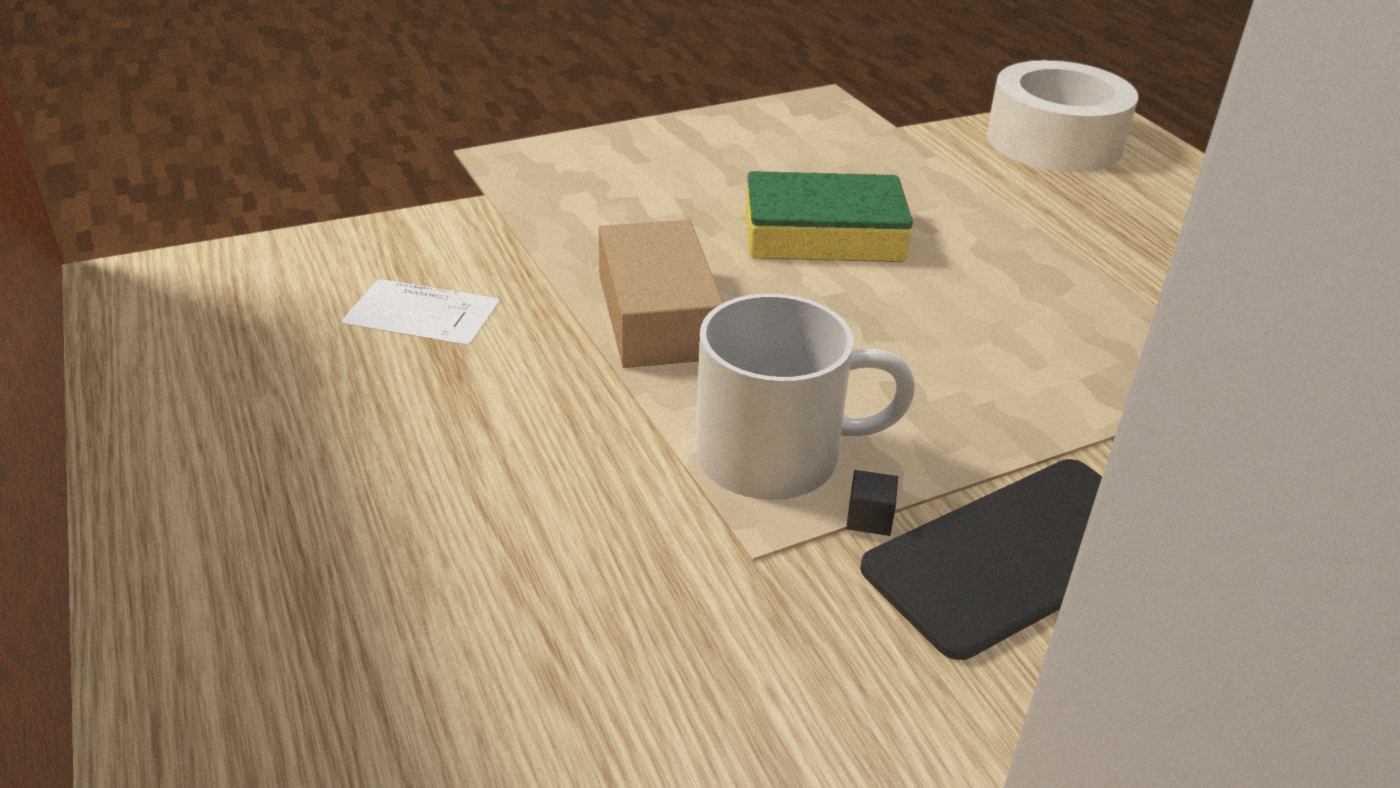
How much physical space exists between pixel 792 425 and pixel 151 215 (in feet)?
6.093

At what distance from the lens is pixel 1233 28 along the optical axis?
3.068 meters

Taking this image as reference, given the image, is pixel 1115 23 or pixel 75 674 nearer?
pixel 75 674

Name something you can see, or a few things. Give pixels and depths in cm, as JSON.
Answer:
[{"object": "card", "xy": [421, 311], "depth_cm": 75.8}, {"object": "box", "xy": [656, 290], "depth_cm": 71.0}]

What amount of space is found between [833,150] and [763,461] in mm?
428

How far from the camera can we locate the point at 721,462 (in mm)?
622

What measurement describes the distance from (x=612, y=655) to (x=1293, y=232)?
1.243 ft

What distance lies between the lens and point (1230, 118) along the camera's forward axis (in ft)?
0.782

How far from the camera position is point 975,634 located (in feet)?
1.796

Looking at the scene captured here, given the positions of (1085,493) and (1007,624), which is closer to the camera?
(1007,624)

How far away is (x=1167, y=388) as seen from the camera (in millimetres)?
272

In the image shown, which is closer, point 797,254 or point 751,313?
point 751,313

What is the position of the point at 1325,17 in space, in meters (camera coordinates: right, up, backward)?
(0.112, 0.068, -0.213)

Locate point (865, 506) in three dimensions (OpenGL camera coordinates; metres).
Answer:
(0.083, -0.056, -0.596)

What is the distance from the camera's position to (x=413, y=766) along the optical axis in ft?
1.610

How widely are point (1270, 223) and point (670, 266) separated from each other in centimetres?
51.7

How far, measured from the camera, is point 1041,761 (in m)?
0.356

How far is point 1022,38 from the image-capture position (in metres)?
2.958
